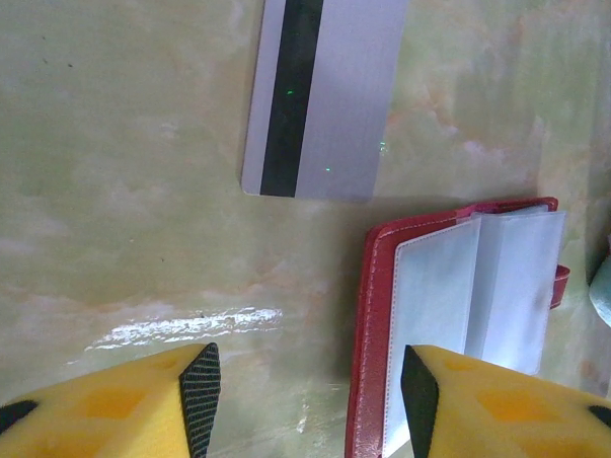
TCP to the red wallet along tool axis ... 23 millimeters
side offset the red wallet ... right: 21 millimeters
